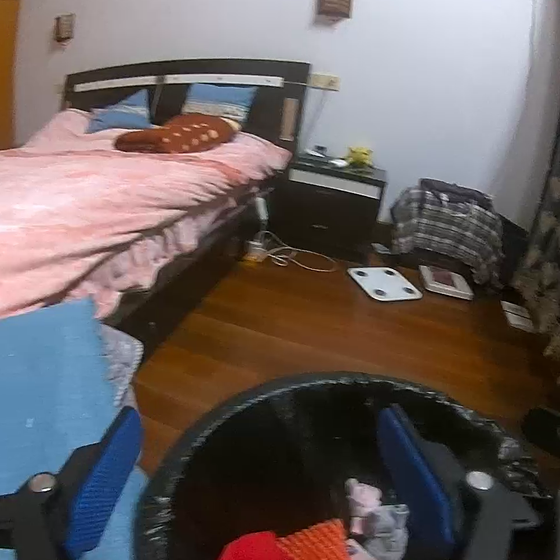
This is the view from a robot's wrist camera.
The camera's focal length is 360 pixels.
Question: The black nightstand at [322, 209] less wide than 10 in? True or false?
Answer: False

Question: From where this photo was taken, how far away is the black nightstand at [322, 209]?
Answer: Depth: 172.0 cm.

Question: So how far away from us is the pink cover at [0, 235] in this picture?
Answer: Roughly 57.8 cm from the viewpoint.

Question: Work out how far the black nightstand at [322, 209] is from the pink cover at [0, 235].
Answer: I'd say 146.9 cm.

